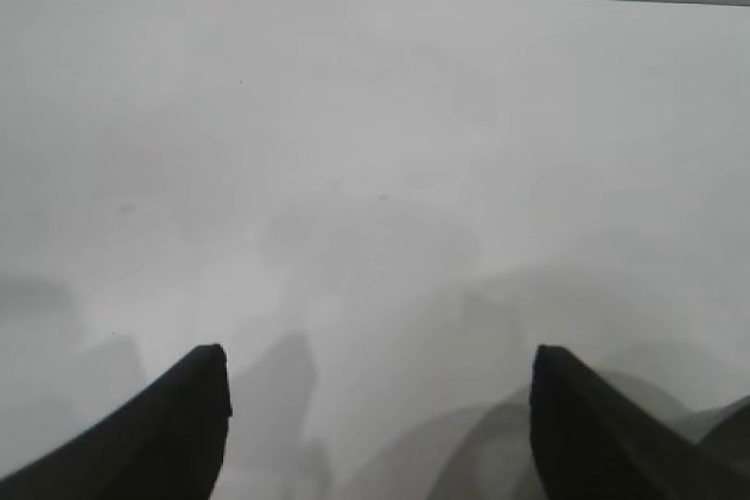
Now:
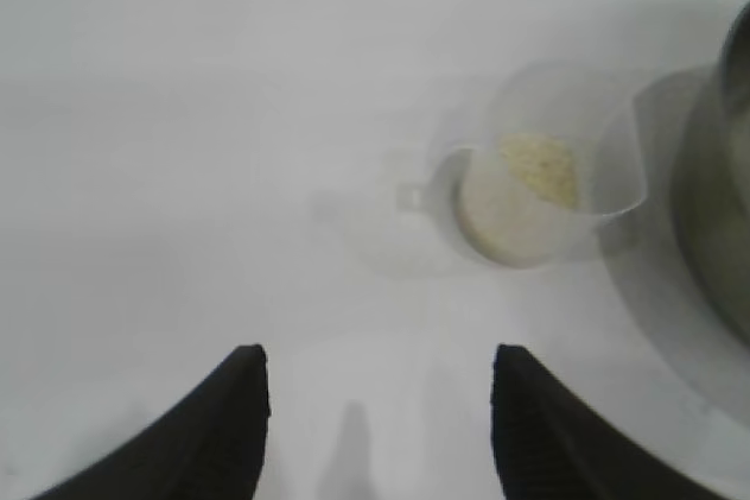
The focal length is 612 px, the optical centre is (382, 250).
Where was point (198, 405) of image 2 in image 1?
on the gripper
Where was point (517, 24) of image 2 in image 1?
[264, 381]
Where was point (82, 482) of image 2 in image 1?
on the gripper
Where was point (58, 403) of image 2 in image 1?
out of view
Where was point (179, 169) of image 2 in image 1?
out of view
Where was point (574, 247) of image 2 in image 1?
out of view
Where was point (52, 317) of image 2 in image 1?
out of view
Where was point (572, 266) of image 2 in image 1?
out of view
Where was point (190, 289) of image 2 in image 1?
out of view
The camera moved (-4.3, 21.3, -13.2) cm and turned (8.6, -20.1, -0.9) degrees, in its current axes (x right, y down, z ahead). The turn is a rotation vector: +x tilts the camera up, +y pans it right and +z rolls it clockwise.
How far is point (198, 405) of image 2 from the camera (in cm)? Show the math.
Match in image 1: it moves with the camera, so can't triangulate
Depth ≈ 9.4 cm
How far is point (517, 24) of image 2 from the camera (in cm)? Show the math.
Match in image 1: (264, 381)
Lens distortion: small
With the camera's turn undone = (264, 381) rotated by (-8.6, 20.1, 0.9) degrees = (478, 480)
Parallax in y = 480 - 24 = 456 px
Pixels from centre = 480 - 250 = 230 px
Depth = (focal length × move down - pixels from centre × move ahead) / parallax = (612 × 21.3 - 230 × (-13.2)) / 456 = (13035.6 - (-3036)) / 456 = 16071.6 / 456 = 35.2 cm
